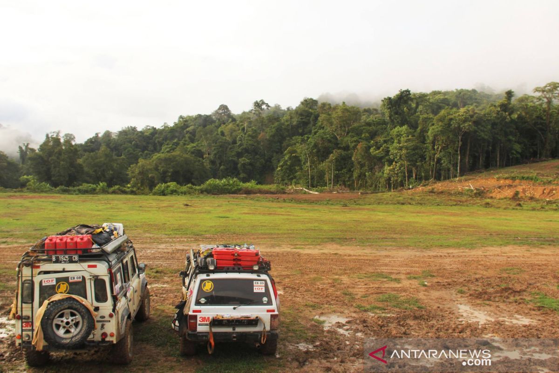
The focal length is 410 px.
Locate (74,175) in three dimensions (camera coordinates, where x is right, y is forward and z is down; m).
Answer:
(-36.46, 73.25, -1.94)

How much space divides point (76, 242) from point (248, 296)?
9.88 feet

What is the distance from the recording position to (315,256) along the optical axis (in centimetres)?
1788

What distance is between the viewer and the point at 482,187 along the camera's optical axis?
2093 inches

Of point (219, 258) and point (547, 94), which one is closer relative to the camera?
point (219, 258)

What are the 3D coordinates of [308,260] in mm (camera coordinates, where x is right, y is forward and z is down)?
(1177, 16938, 3033)

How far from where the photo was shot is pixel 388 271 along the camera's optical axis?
15.4m

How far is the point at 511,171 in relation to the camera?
224ft

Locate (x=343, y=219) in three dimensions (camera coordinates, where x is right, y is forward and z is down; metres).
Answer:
(4.81, 31.22, 2.52)

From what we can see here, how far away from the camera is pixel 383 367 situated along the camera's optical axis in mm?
7359

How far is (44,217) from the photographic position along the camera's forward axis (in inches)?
1100

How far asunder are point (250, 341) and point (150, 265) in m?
9.23

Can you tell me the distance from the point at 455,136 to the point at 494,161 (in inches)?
797

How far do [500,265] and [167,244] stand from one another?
576 inches

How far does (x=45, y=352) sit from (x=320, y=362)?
4.67 m

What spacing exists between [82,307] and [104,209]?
32.3 m

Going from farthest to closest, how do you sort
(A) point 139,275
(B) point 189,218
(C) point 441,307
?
(B) point 189,218 → (C) point 441,307 → (A) point 139,275

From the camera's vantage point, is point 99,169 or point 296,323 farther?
point 99,169

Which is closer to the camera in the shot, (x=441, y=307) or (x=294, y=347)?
(x=294, y=347)

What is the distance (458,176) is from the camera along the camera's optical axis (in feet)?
210

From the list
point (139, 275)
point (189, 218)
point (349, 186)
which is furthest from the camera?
point (349, 186)

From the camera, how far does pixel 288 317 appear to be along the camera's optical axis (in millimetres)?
10031

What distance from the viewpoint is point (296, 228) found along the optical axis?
2588 cm
